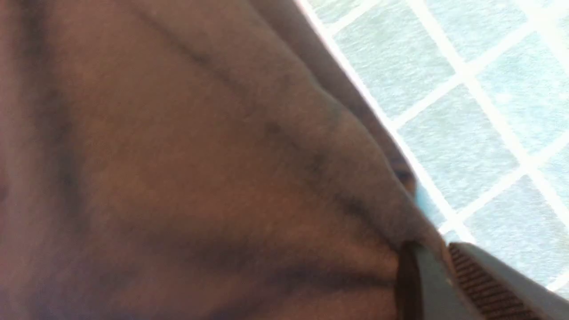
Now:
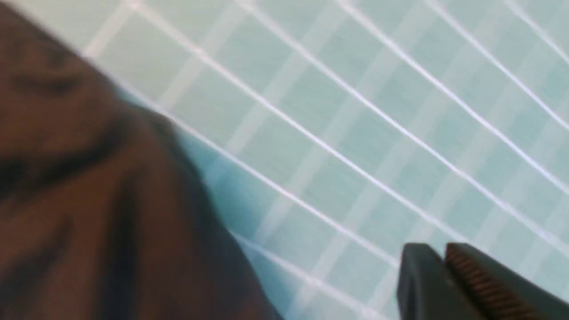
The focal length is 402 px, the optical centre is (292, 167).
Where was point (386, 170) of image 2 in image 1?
out of view
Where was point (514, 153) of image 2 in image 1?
out of view
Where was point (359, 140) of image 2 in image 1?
out of view
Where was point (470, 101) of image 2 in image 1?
out of view
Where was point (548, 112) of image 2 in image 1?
out of view
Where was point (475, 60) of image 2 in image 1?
out of view
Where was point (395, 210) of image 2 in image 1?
out of view
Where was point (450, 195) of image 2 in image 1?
out of view
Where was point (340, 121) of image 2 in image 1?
out of view
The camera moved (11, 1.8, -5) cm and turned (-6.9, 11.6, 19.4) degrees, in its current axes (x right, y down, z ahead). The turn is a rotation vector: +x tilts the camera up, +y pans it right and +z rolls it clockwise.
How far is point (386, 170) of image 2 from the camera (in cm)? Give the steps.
Same point in image 1: out of view, so can't triangulate
Depth ≈ 25.4 cm
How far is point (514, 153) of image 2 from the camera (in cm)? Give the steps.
Same point in image 1: out of view, so can't triangulate
Depth ≈ 27.8 cm
